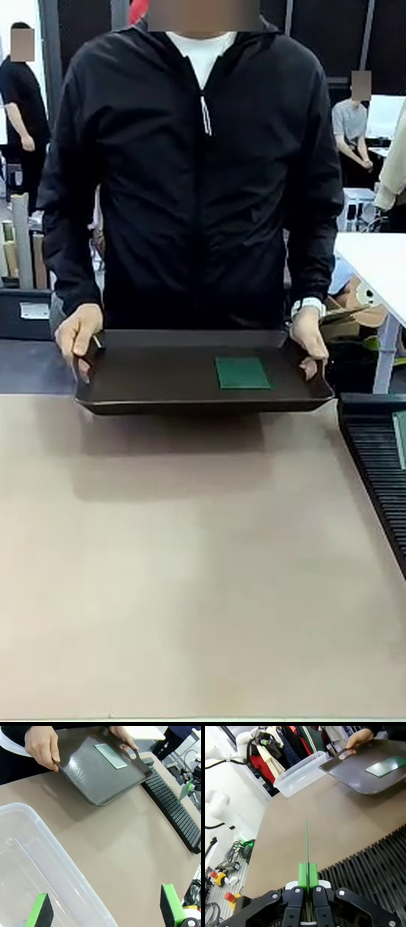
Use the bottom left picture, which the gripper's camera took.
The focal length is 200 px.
Question: distance from camera to the spot at pixel (52, 875)?
Answer: 44.9 centimeters

Question: I need the depth offset of the spot at pixel (48, 889) relative to the spot at pixel (11, 914), please.
Answer: 9.6 centimeters

Question: Compute the norm of the vector from the spot at pixel (85, 847) to the spot at pixel (167, 803).
Answer: 63.8 centimeters

Question: The spot at pixel (167, 803) — depth?
Answer: 106.9 centimeters

Question: Find the depth of the spot at pixel (169, 898).
Answer: 11.8 centimeters

Question: Measure how far the spot at pixel (48, 889) and the spot at pixel (52, 827) are from each other.
Answer: 19.7 centimeters

Question: How far does the spot at pixel (52, 827) lie from the point of view of this shot?
Answer: 58.4 centimeters

